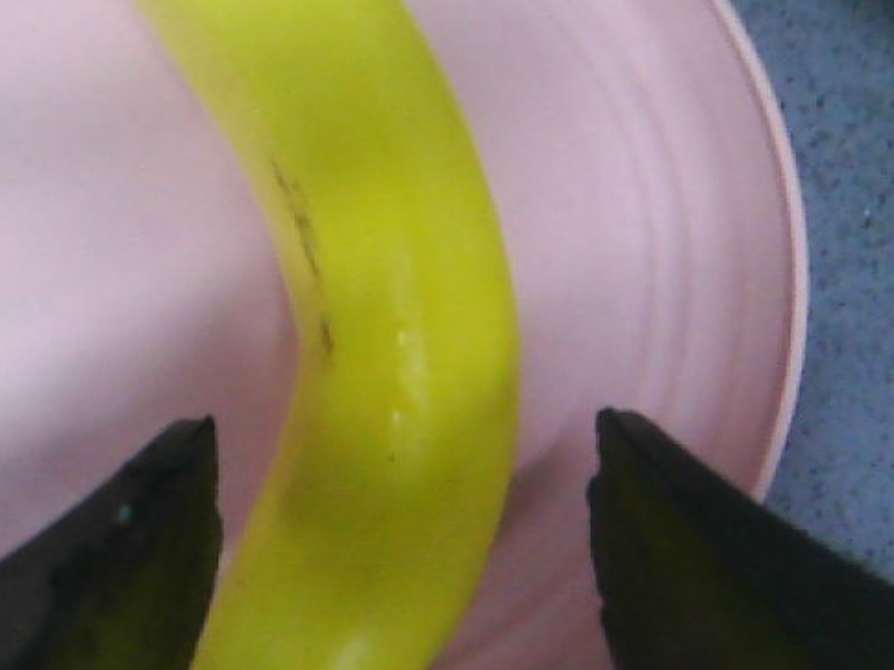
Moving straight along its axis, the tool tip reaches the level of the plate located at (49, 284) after 0.063 meters.
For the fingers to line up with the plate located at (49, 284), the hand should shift 0.066 meters left.
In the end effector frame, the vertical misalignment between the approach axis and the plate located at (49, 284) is 0.008 meters up.
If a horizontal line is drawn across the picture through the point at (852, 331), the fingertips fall below it.
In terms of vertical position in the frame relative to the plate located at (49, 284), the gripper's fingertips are further down.
